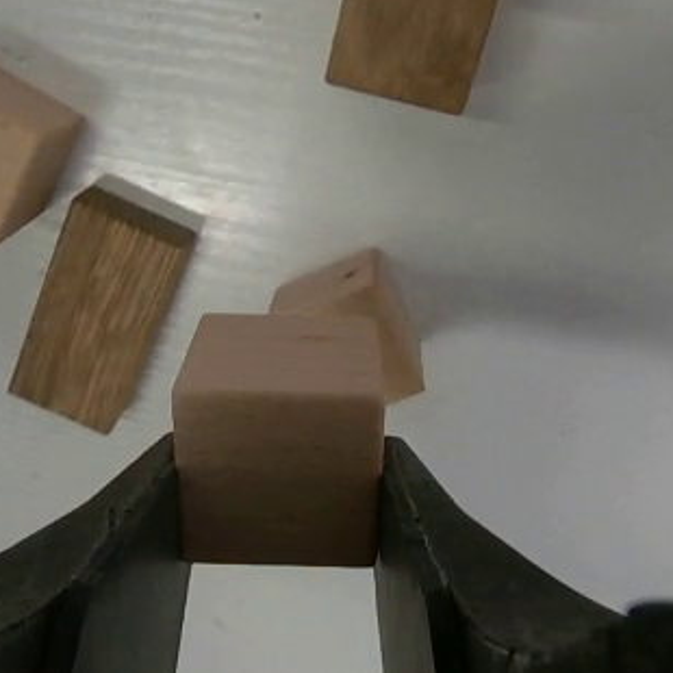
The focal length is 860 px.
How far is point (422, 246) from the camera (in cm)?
21.8
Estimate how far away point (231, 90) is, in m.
0.206
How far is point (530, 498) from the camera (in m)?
0.245
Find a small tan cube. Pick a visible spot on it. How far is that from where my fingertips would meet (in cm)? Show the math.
Where the fingertips would meet: pixel (284, 457), depth: about 14.9 cm
Small tan cube: pixel (281, 394), depth: about 12.0 cm
Forward = object depth - fingertip depth = 12.0 - 14.9 = -2.9 cm
Right of the fingertips: about 0.1 cm
Down from the fingertips: about -1.2 cm
Total distance = sqrt(forward^2 + right^2 + down^2) = sqrt((-2.9)^2 + 0.1^2 + (-1.2)^2) = 3.1 cm
